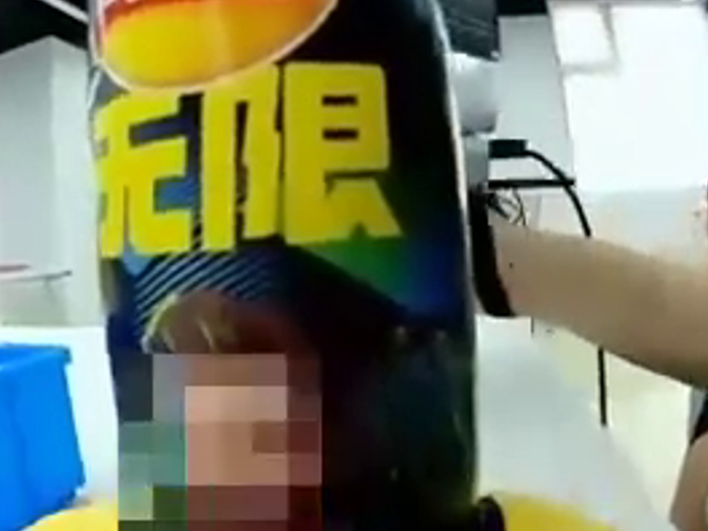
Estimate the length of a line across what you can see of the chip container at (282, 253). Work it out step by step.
Physical size ≈ 5.3 cm
Edge pixels: (102, 279), (469, 259)
Size in pixels = √((469 - 102)² + (279 - 259)²) = 368 px
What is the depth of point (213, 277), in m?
0.068
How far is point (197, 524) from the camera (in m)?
0.066
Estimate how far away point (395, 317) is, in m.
0.071
